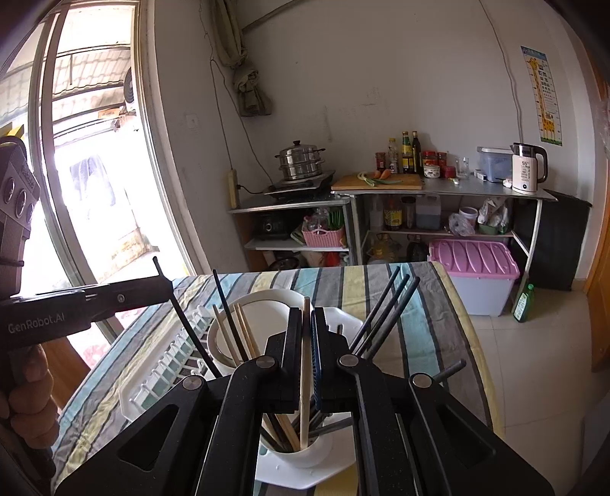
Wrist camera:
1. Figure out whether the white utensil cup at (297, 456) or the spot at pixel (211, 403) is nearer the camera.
spot at pixel (211, 403)
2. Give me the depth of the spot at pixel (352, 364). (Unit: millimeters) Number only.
75
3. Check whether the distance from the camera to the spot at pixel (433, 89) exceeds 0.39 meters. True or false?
True
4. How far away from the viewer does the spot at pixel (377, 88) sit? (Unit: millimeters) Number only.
1098
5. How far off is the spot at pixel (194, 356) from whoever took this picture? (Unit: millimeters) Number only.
353
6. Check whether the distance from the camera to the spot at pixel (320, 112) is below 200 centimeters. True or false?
True
